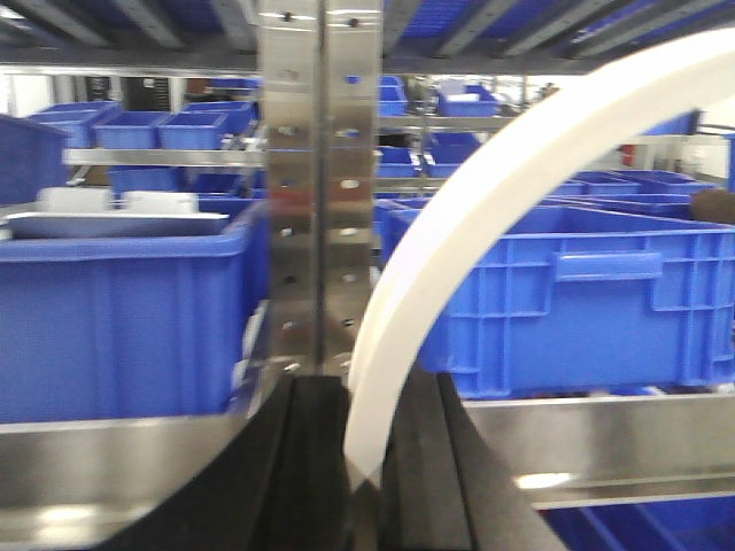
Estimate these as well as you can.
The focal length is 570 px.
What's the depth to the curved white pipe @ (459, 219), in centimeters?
8.7 centimeters
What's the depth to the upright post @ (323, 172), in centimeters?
54.4 centimeters
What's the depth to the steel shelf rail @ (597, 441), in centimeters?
54.6 centimeters
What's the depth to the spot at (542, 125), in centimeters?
8.7 centimeters
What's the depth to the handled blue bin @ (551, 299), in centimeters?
53.5 centimeters
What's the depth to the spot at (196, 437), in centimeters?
47.9 centimeters
